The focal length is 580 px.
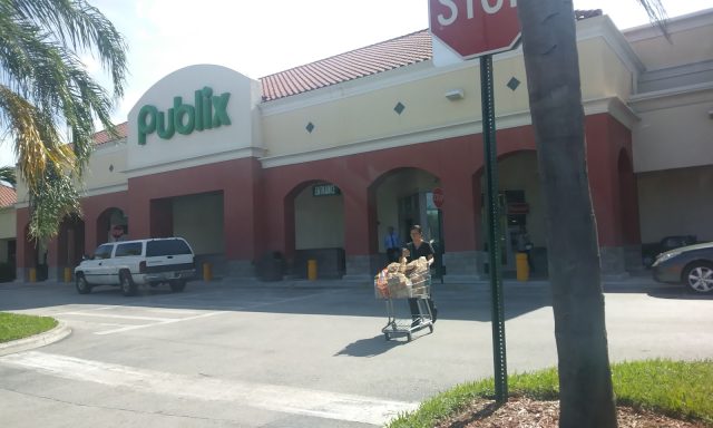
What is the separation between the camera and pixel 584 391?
154 inches

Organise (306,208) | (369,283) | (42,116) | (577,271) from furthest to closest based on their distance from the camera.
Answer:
(306,208) > (369,283) > (42,116) > (577,271)

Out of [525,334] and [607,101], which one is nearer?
[525,334]

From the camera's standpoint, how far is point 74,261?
3544cm

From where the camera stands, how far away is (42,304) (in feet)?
64.0

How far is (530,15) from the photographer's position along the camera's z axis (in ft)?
13.7

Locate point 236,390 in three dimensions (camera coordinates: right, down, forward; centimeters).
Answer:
(-147, 217, 716)

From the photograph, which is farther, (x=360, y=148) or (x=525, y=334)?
(x=360, y=148)

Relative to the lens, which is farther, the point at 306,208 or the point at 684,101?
the point at 306,208

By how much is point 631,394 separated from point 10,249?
44.8m

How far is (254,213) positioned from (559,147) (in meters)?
20.2

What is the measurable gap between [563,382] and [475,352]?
14.8 ft

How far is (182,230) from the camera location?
31.0m

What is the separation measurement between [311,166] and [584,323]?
19238 millimetres

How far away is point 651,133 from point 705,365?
50.5 ft

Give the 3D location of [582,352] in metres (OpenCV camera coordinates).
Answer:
(1.52, 0.94, 3.92)

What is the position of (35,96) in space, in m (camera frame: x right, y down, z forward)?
(-6.83, -2.50, 12.36)

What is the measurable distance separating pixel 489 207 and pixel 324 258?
21.3 meters

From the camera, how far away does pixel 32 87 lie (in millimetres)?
12242

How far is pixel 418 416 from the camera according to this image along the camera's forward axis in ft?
16.3

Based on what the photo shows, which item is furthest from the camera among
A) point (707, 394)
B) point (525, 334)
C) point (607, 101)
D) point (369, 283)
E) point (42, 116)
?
point (369, 283)

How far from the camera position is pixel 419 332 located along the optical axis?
10.2 metres

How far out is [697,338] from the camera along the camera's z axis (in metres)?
8.36
